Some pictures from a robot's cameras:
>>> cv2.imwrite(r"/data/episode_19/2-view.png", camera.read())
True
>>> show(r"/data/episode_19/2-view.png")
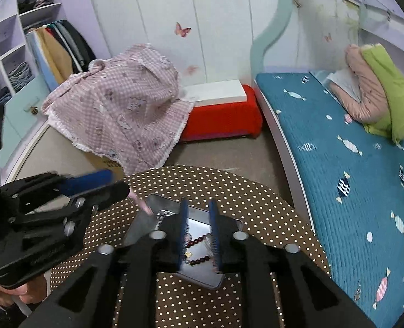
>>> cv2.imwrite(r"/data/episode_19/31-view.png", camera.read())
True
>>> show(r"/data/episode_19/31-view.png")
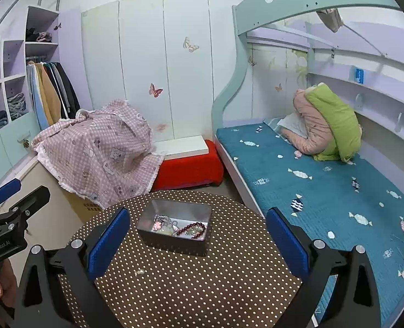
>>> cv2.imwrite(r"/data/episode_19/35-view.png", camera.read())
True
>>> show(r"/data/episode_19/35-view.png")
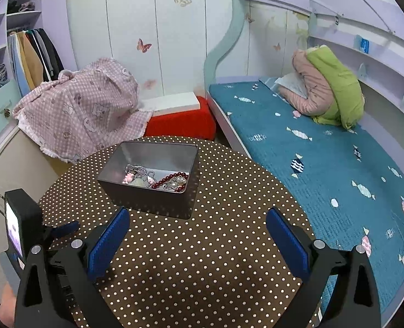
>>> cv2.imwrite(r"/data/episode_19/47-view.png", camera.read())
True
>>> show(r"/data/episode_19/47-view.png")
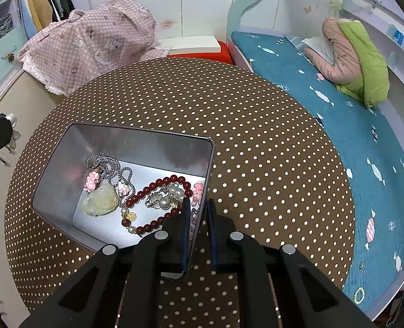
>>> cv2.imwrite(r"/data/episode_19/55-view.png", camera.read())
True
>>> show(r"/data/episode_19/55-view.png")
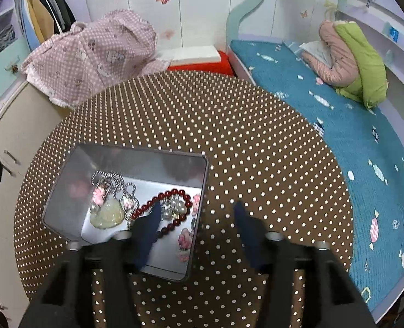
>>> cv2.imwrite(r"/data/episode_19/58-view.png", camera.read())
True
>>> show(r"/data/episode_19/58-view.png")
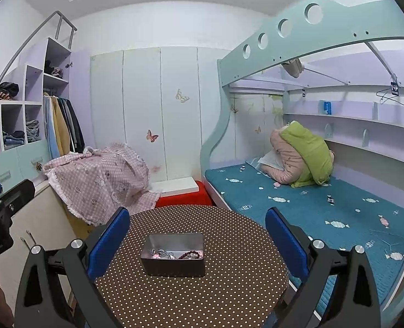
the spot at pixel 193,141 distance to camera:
71 inches.
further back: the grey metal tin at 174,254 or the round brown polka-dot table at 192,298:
The grey metal tin.
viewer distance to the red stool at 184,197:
60 inches.
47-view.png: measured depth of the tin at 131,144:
6 inches.
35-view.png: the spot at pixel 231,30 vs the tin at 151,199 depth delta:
34 inches.
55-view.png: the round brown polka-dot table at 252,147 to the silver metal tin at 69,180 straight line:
9 inches.
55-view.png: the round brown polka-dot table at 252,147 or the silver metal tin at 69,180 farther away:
The round brown polka-dot table.
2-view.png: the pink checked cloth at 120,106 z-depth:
29 inches.
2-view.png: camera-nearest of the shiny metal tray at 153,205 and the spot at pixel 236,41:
The shiny metal tray at 153,205.
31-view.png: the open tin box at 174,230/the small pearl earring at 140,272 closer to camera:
The small pearl earring.
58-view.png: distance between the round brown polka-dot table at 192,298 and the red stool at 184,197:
50 inches.
